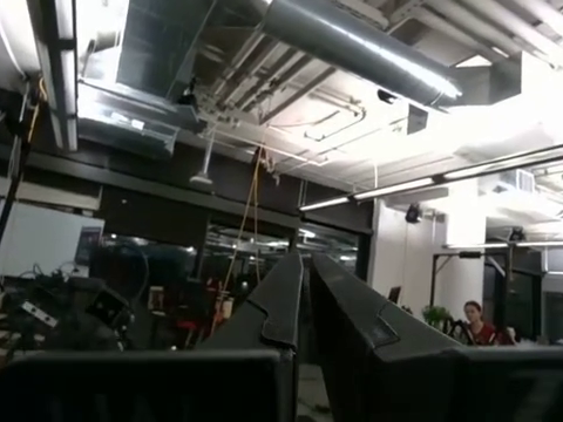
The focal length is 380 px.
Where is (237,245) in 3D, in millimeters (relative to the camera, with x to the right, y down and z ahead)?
(-516, 406, 4488)

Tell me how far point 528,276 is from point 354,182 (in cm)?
235.8

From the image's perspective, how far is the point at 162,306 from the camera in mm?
4045

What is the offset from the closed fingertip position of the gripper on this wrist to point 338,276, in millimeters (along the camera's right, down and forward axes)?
(4, -2, -21)

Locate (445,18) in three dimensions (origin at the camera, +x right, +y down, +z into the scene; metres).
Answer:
(0.858, -1.011, 1.976)

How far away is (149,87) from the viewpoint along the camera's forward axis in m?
3.061

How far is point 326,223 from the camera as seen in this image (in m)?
4.736

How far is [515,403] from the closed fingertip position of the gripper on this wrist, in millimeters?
75

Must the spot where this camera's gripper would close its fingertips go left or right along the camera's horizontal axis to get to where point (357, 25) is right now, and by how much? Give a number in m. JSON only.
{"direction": "right", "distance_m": 0.377}

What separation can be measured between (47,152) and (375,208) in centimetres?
372.1

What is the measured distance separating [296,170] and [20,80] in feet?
9.568

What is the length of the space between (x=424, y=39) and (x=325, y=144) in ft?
5.432

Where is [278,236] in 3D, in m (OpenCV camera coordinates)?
(-0.035, 0.306, 4.653)

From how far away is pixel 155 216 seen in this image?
4.263 meters

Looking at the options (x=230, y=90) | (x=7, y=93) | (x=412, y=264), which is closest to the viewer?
(x=230, y=90)

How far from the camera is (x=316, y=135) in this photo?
3.730m

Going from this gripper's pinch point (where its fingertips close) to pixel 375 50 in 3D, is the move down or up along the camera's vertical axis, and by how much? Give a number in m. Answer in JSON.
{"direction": "up", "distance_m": 0.858}

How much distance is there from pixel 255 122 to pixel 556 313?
406.7cm

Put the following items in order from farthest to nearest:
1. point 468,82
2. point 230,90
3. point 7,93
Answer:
1. point 7,93
2. point 230,90
3. point 468,82

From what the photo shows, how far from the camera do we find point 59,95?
3.050m

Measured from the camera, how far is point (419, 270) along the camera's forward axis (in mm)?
4390

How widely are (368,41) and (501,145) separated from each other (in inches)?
73.44

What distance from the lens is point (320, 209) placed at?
4734mm

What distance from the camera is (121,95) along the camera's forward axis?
3362 millimetres

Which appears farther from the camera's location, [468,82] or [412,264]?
[412,264]

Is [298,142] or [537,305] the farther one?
[537,305]

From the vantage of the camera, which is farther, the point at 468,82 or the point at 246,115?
the point at 246,115
